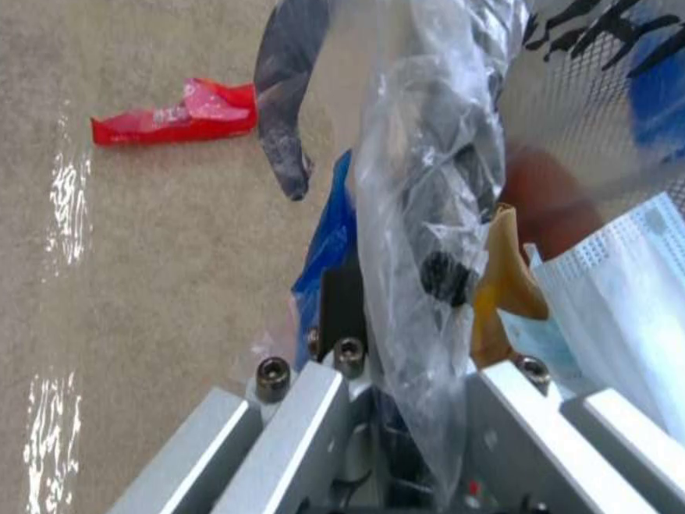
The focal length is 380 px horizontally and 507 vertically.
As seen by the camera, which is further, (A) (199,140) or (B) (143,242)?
(A) (199,140)

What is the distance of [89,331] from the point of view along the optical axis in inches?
15.59

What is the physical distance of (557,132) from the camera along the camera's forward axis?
182mm

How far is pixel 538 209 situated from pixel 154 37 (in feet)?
1.835

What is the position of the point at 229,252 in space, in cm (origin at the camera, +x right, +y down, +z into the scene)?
(-14.2, -0.4, 47.7)

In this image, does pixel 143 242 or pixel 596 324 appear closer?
pixel 596 324

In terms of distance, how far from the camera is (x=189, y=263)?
455mm

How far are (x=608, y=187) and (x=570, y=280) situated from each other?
0.054m

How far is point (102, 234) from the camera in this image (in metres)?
0.432

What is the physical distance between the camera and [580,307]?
154 mm

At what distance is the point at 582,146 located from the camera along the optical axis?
0.181 m

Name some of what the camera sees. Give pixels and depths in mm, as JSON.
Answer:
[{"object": "light-blue mask", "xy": [629, 290], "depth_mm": 144}, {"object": "red wrapper", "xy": [175, 118], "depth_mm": 494}]

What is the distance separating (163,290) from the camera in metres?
0.434

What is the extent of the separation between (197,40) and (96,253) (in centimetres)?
29.4

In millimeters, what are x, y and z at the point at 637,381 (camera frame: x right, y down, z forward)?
(108, 34, 139)

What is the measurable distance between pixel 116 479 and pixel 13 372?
126 mm

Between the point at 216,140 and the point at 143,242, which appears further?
the point at 216,140

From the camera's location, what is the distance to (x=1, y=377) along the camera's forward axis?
35.8 cm
